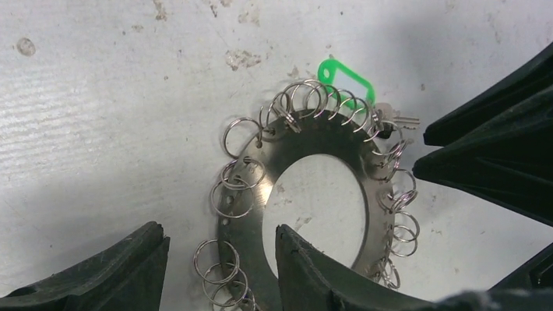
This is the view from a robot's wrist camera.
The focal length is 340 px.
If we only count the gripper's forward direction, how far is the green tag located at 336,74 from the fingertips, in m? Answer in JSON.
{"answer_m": 0.111}
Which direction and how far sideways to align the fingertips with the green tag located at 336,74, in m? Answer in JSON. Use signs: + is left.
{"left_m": -0.071}
